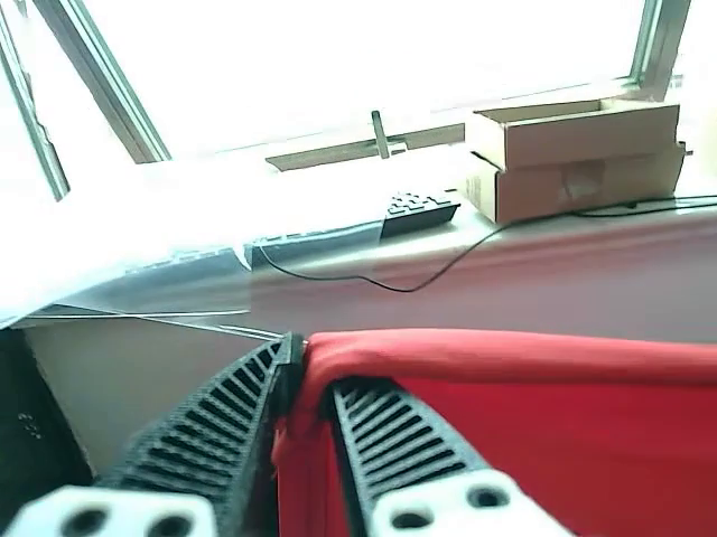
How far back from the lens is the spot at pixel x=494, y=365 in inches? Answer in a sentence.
The camera sees the spot at pixel x=494, y=365 at a depth of 5.0 in.

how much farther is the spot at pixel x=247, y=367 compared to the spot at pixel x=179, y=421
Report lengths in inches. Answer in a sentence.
The difference in camera distance, the spot at pixel x=247, y=367 minus the spot at pixel x=179, y=421, is 0.9 in.

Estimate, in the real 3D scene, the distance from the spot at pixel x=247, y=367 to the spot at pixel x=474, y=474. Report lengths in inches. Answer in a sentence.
Going straight from the spot at pixel x=247, y=367 to the spot at pixel x=474, y=474 covers 2.3 in.

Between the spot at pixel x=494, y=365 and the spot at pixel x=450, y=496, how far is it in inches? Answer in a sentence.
The vector from the spot at pixel x=450, y=496 to the spot at pixel x=494, y=365 has a length of 2.3 in.

